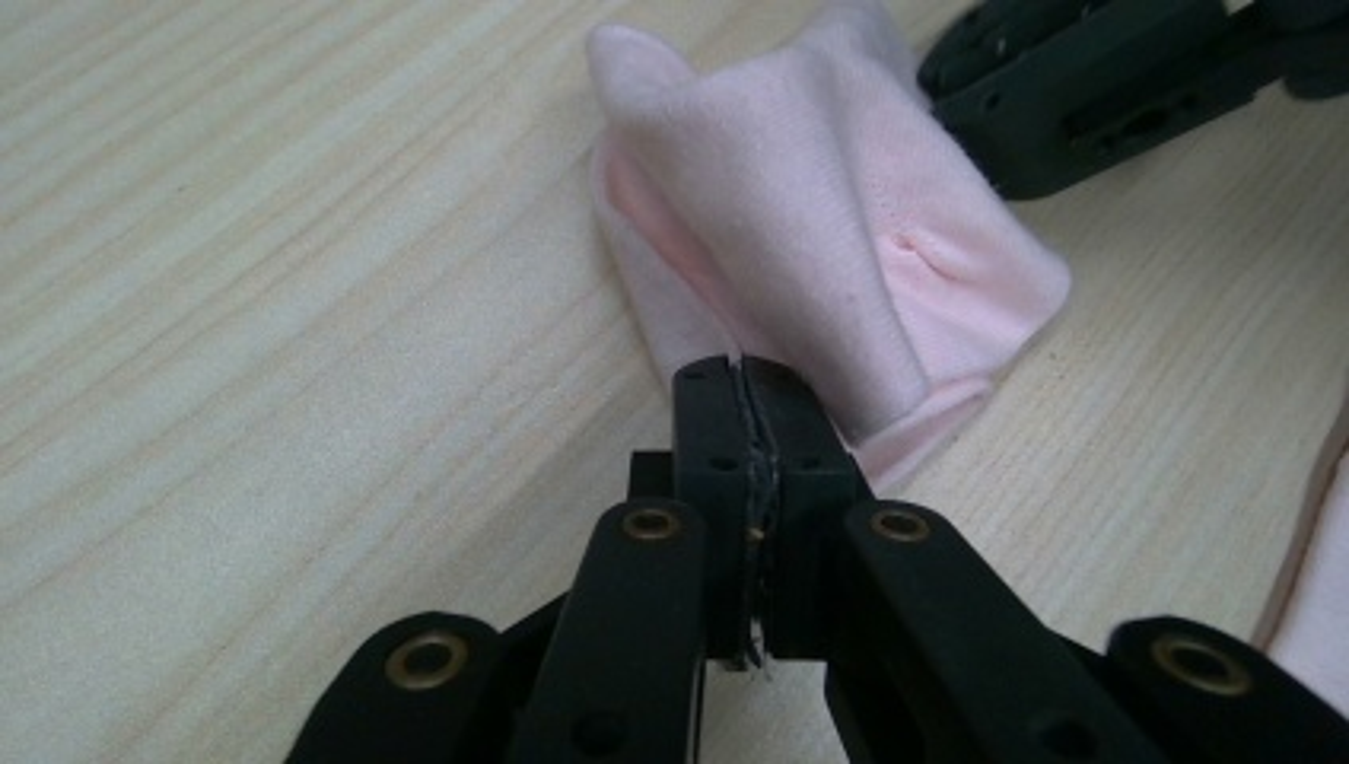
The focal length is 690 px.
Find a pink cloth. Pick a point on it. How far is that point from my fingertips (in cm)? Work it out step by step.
Where the fingertips would meet: at (733, 428), depth: about 11.4 cm
Pink cloth: at (822, 246), depth: about 7.7 cm
Ahead = object depth - fingertip depth = 7.7 - 11.4 = -3.7 cm
Right of the fingertips: about 0.7 cm
Down from the fingertips: about -2.3 cm
Straight-line distance = sqrt(ahead^2 + right^2 + down^2) = sqrt((-3.7)^2 + 0.7^2 + (-2.3)^2) = 4.4 cm
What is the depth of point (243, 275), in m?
0.114
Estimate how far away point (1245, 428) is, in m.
0.124
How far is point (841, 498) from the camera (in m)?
0.074
